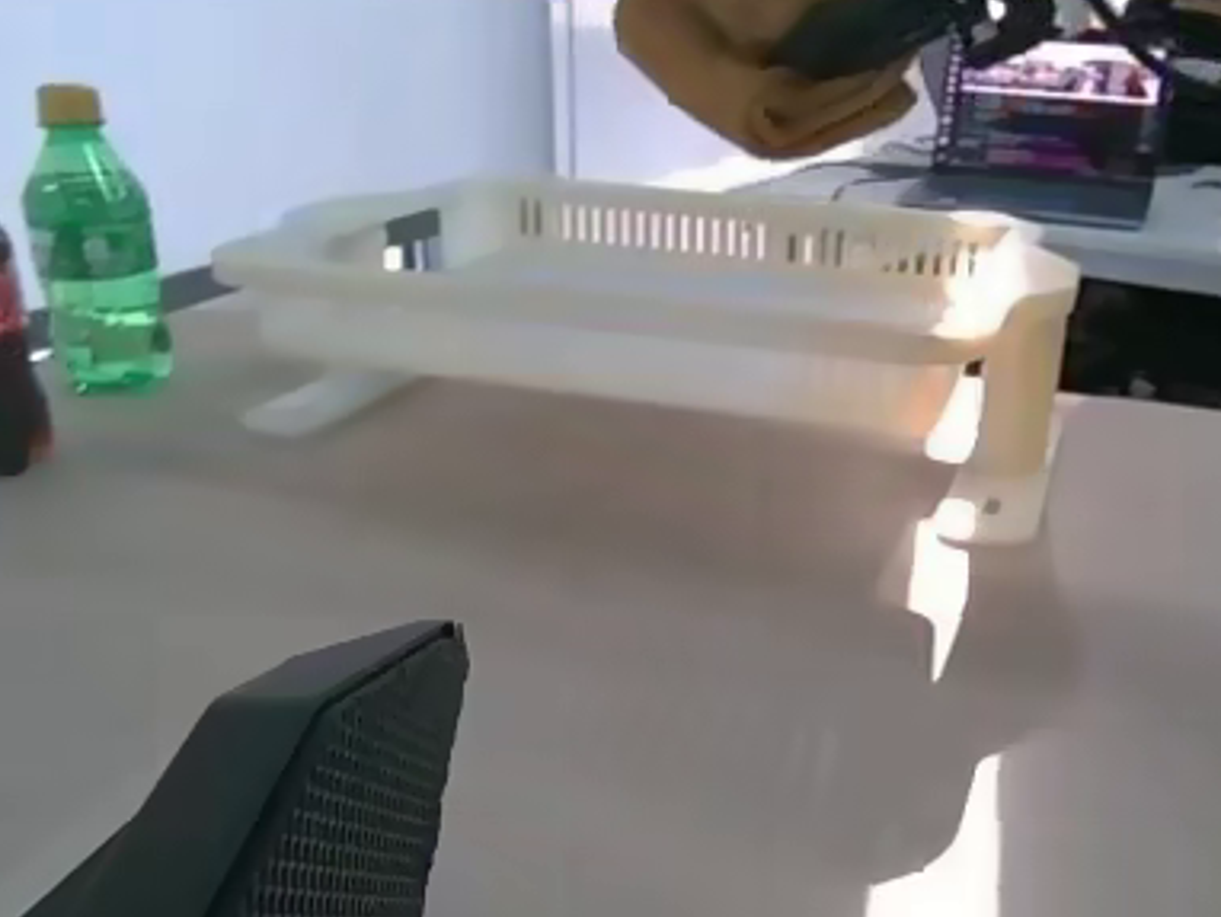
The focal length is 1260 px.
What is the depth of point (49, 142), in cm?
61.5
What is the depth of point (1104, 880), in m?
0.335
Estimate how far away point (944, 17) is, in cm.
45.1
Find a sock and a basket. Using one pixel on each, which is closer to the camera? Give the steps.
Sock: at (765, 39), depth ≈ 46.9 cm
Basket: at (679, 244), depth ≈ 72.5 cm
Compare the depths: 46.9 < 72.5
Answer: sock
